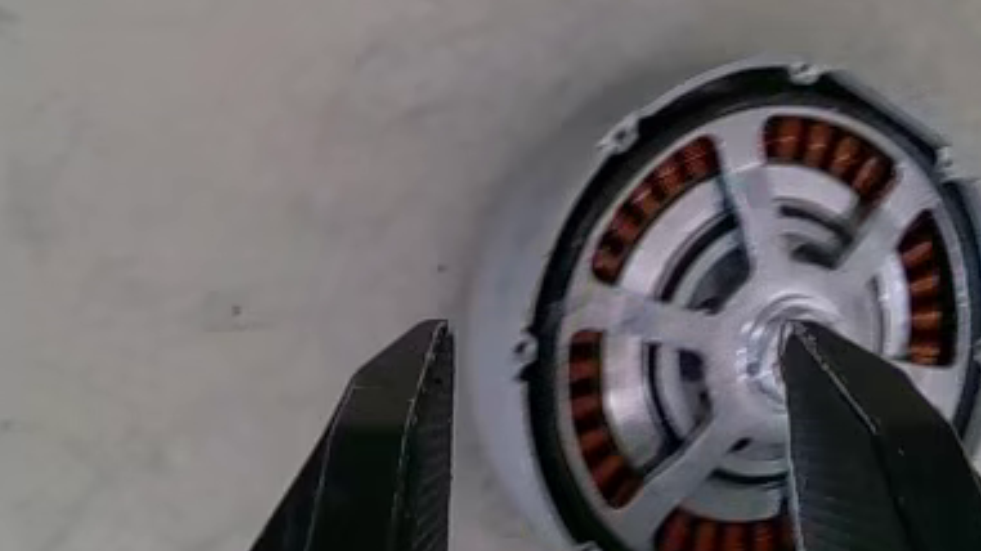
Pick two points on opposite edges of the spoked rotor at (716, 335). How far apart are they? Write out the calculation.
True size ≈ 9.7 cm
Opposite edges: (520, 512), (935, 139)
Apparent size = √((935 − 520)² + (512 − 139)²) = 558 px
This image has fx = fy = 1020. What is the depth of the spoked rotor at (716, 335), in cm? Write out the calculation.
Depth = focal length × true size / apparent size = 1020 × 9.7 / 558 = 17.7 cm
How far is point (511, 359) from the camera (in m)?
0.162
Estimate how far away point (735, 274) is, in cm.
17.1
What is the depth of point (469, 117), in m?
0.183
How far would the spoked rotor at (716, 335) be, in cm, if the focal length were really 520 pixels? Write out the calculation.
Depth = focal length × true size / apparent size = 520 × 9.7 / 558 = 9.0 cm
